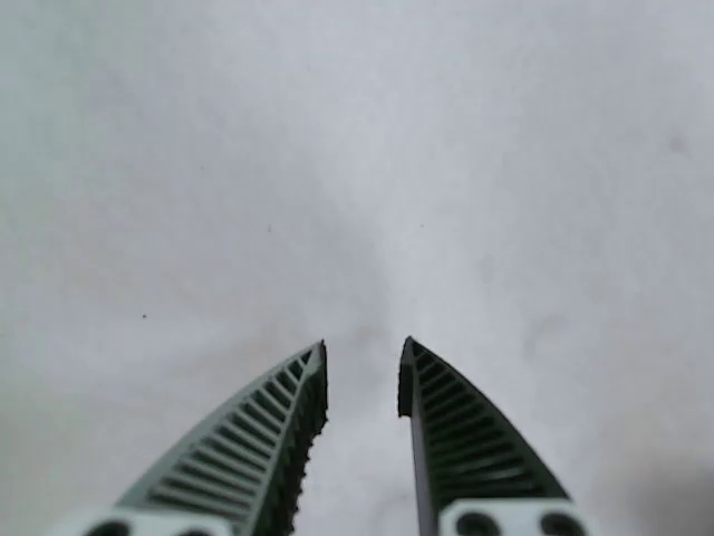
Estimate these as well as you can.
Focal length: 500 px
camera depth of the spot at (553, 363)	13.6 centimetres
dist the spot at (630, 510) to the spot at (702, 34)	13.0 centimetres
lens-to-spot at (557, 341) distance	13.5 centimetres
viewer distance to the spot at (126, 341)	12.9 centimetres
camera depth of the spot at (434, 395)	9.6 centimetres
the spot at (630, 510) depth from viewpoint	14.3 centimetres
depth to the spot at (30, 421)	13.0 centimetres
the spot at (702, 34) depth	12.9 centimetres
